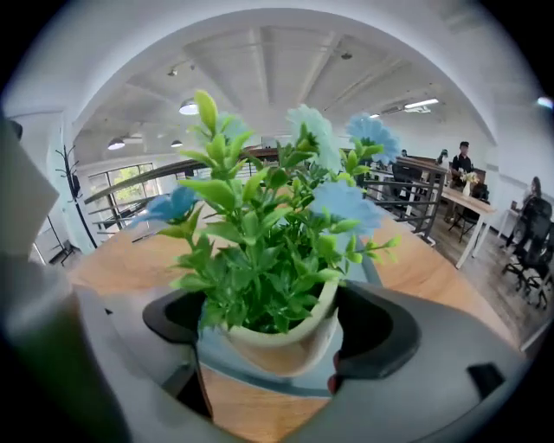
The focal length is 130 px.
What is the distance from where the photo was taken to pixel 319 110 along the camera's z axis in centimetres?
499.8

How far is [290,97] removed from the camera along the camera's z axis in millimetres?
4478

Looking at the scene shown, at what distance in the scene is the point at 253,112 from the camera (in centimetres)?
525.3

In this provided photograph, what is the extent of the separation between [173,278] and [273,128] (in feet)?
24.771

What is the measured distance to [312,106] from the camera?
16.145 feet

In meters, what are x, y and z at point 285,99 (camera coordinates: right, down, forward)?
(0.430, -5.278, 4.670)

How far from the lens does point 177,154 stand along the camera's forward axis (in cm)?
608.1

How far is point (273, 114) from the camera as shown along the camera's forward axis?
5.463 m

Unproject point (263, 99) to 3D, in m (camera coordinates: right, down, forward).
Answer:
(-0.531, -5.245, 4.636)

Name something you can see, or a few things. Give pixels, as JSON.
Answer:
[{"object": "cream pot", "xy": [277, 345]}, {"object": "tray", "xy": [259, 381]}]

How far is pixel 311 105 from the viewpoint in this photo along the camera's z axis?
4.809 meters

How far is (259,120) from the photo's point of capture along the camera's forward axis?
5675 mm
